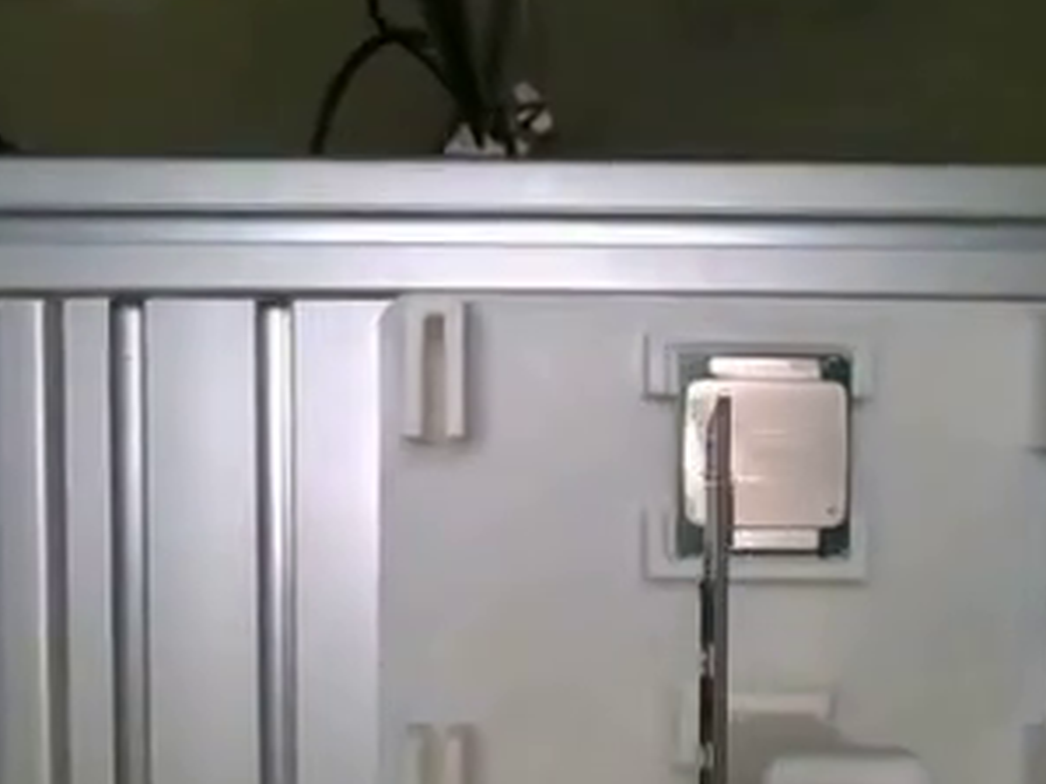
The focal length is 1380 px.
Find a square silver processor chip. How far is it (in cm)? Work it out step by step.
Location: (788, 400)
Opposite edges: (766, 358), (766, 551)
Size in pixels = 551 − 358 = 193 px
True size ≈ 4.8 cm
Distance from the camera = focal length × true size / size in pixels = 1380 × 4.8 / 193 = 34.3 cm
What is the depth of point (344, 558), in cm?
36.5
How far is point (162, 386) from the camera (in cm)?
36.4
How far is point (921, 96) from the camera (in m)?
1.201
